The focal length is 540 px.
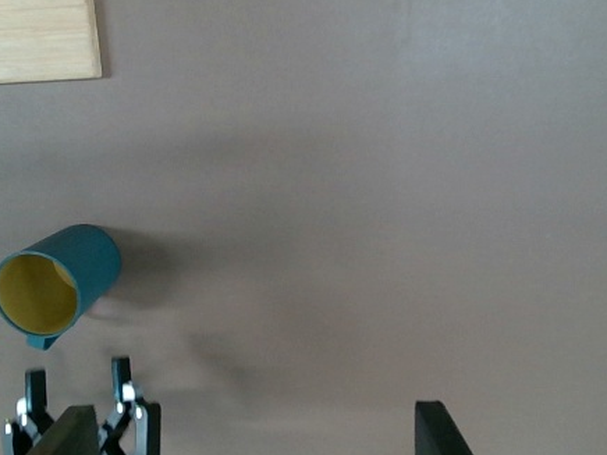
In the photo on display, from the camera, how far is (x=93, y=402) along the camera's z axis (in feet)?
1.97

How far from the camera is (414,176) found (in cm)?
50.4

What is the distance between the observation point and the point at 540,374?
0.55 metres

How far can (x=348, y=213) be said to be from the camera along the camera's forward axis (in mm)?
519

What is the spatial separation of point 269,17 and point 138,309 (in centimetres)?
32.2

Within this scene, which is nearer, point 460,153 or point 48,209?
point 460,153

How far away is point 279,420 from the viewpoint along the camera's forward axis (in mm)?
586

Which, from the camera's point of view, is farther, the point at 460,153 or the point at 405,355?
the point at 405,355

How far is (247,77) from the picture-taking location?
492 millimetres

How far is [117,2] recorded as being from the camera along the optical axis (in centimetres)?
48.4

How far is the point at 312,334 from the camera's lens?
0.56 meters

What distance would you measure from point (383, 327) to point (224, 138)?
9.64 inches

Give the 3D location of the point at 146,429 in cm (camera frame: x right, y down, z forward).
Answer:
(-13.8, 17.7, 47.2)

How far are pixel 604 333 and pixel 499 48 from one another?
294 mm

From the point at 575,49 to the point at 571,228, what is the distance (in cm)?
16.1

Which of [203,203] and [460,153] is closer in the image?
[460,153]

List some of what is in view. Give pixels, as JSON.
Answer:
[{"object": "cup", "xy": [60, 281]}]

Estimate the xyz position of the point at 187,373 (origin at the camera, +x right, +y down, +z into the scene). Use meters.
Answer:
(-0.125, 0.157, 0.581)
